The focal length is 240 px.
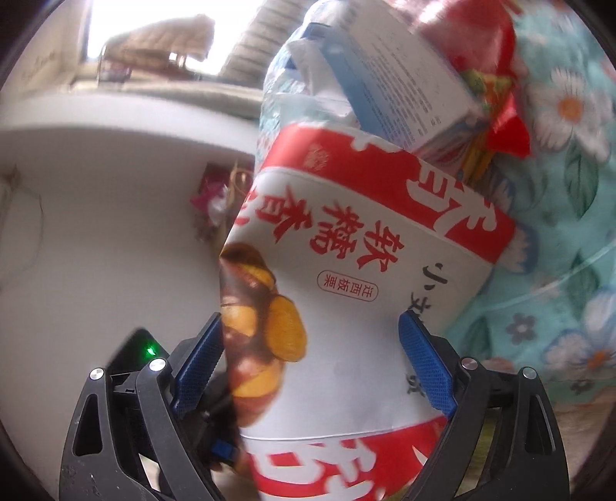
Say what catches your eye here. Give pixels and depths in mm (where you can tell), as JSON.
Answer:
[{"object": "crumpled clear bottle", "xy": [303, 105]}, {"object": "bag", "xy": [346, 308], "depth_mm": 112}, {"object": "red wrapper", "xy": [497, 126]}]

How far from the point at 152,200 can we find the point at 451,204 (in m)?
1.524

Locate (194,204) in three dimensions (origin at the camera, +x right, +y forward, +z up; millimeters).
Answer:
(-764, 1334, 316)

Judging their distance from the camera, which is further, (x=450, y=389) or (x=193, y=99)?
(x=193, y=99)

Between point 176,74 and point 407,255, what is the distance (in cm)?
214.5

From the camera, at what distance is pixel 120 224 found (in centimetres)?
101.2

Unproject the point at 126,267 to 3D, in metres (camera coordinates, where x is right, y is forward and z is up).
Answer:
(-1.005, 0.972, -0.065)

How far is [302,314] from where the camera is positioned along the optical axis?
106 millimetres

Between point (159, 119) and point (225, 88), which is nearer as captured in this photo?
point (159, 119)

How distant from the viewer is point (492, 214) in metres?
0.108

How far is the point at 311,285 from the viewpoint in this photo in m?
0.110

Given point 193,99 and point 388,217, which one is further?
point 193,99

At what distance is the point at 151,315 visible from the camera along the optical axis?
97.1cm

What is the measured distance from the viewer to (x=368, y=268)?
0.370 ft

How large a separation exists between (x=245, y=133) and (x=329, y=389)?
1522 millimetres

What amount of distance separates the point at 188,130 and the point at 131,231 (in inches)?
25.50

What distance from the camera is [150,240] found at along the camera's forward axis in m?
1.125

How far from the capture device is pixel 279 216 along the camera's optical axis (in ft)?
0.334
